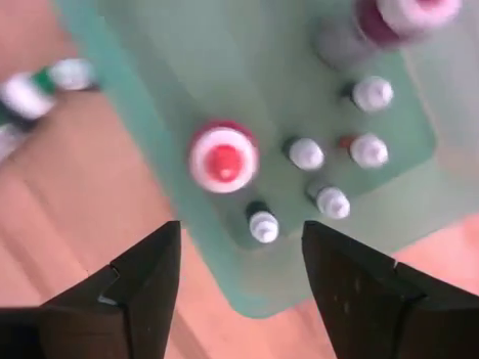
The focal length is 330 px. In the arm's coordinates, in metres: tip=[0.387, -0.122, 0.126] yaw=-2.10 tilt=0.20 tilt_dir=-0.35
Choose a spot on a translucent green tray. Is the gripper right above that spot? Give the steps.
Translucent green tray: pixel (200, 60)
Where the gripper would land: (240, 179)
Gap right in the image ≈ -0.029 m
Gap up in the image ≈ 0.081 m
Image right, in the arm's axes = (cos(yaw), sin(yaw)) = (cos(-2.10), sin(-2.10)) = (-0.505, -0.863)
Image up, in the arm's axes = (-sin(yaw), cos(yaw)) = (0.863, -0.505)
Move = gap right × image right + gap up × image up = -0.029 × (-0.505, -0.863) + 0.081 × (0.863, -0.505) = (0.085, -0.016) m
New position = tip + move = (0.387, -0.122) + (0.085, -0.016) = (0.472, -0.138) m
Distance to move = √(0.085² + (-0.016)²) = 0.086 m
Lined up (within 0.02 m)? 0.086 ≥ 0.02, so no
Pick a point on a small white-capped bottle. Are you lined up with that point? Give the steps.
Small white-capped bottle: pixel (304, 149)
Where the gripper would land: (240, 179)
Gap right in the image ≈ 0.036 m
Gap up in the image ≈ 0.024 m
Image right, in the arm's axes = (cos(yaw), sin(yaw)) = (cos(-2.10), sin(-2.10)) = (-0.505, -0.863)
Image up, in the arm's axes = (-sin(yaw), cos(yaw)) = (0.863, -0.505)
Move = gap right × image right + gap up × image up = 0.036 × (-0.505, -0.863) + 0.024 × (0.863, -0.505) = (0.003, -0.043) m
New position = tip + move = (0.387, -0.122) + (0.003, -0.043) = (0.390, -0.165) m
Distance to move = √(0.003² + (-0.043)²) = 0.043 m
Lined up (within 0.02 m)? 0.043 ≥ 0.02, so no
